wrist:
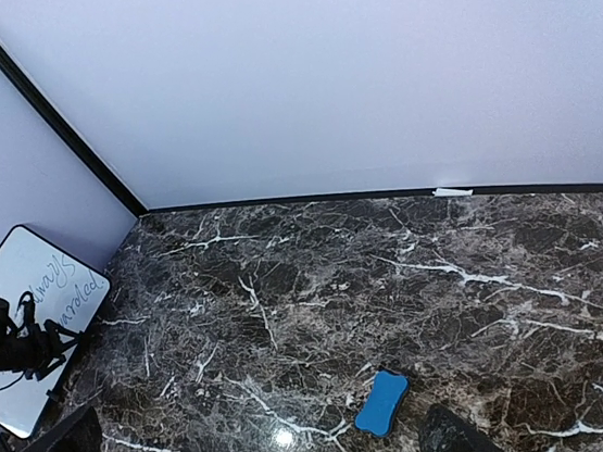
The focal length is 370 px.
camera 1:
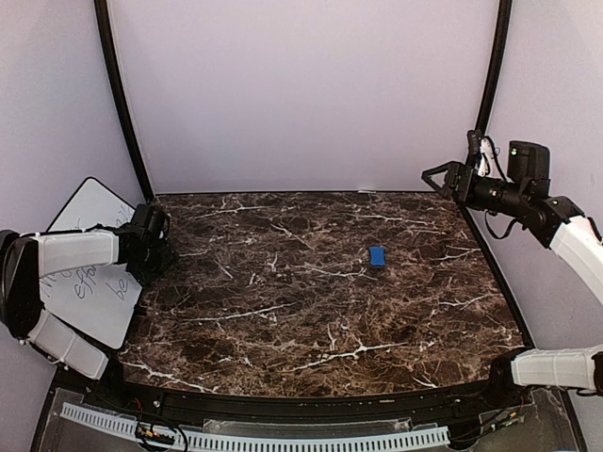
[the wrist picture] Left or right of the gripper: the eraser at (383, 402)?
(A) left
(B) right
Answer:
B
